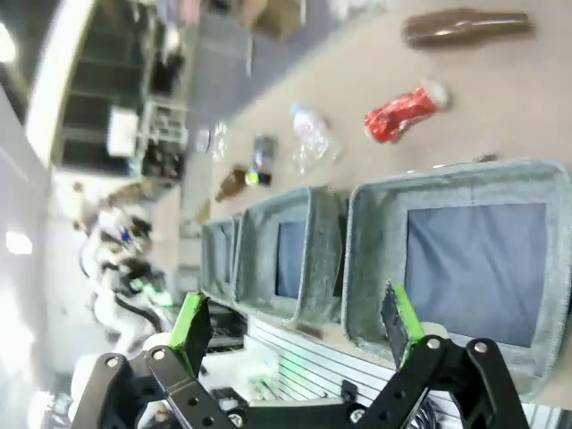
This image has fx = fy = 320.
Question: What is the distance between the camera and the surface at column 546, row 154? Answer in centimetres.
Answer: 27.2

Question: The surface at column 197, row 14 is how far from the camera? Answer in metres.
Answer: 2.040

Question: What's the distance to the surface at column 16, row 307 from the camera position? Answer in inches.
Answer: 115.0

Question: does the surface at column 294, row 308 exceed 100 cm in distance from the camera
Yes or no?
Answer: No.

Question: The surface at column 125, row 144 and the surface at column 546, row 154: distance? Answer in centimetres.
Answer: 530.9

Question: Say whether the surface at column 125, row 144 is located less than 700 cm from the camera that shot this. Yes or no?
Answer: Yes.

